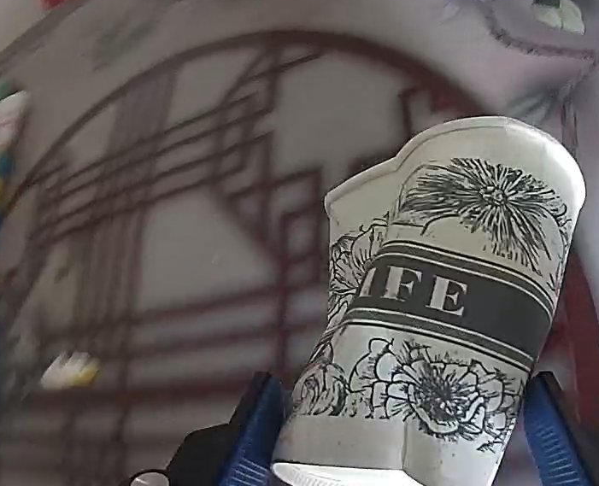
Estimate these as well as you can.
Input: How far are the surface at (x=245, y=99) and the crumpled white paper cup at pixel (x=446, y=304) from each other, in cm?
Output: approx. 19.6 centimeters
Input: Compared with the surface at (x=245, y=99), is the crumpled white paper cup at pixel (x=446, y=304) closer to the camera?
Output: yep
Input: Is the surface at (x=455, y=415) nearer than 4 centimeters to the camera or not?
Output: nope
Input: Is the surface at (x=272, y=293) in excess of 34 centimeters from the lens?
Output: nope
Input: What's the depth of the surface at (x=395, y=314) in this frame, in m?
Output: approx. 0.099 meters
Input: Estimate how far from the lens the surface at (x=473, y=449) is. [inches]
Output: approx. 3.5 inches
